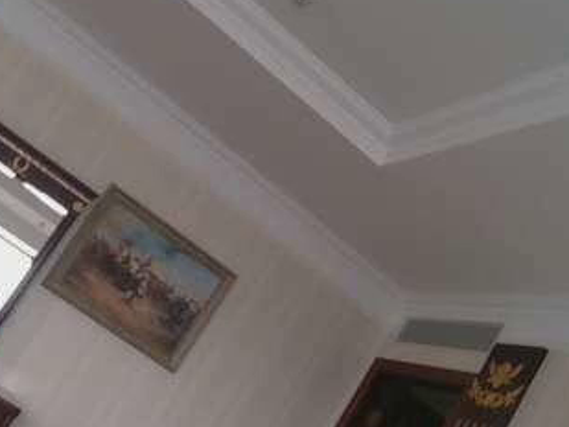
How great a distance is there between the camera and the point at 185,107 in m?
3.604

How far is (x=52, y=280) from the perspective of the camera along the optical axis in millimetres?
3362

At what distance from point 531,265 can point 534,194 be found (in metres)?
0.561

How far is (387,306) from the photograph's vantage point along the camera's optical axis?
4.142m

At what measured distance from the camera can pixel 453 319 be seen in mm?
3762

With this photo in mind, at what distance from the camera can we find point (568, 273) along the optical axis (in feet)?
9.944

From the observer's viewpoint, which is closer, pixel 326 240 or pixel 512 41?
pixel 512 41

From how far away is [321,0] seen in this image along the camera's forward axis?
259.0cm

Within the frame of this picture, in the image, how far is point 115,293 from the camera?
3.493 m

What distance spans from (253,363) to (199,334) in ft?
1.120

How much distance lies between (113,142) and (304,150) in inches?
37.87

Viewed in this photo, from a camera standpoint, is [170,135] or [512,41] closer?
[512,41]

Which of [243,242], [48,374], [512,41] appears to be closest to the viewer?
[512,41]

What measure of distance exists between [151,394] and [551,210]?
202.4 cm

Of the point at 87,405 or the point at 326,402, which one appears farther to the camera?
the point at 326,402

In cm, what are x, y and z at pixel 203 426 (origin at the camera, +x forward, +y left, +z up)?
(363.3, 41.6, -109.7)

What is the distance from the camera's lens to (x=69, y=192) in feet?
11.076

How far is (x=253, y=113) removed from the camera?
129.47 inches

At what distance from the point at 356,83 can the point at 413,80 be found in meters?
0.275

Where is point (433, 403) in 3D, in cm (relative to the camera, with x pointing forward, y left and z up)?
(371.1, -76.0, -97.9)

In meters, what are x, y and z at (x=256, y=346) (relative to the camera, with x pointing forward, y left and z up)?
(3.804, 0.147, -0.710)

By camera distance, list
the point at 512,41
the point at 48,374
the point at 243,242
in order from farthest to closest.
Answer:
the point at 243,242, the point at 48,374, the point at 512,41

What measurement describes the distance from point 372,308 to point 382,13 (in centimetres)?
201.1
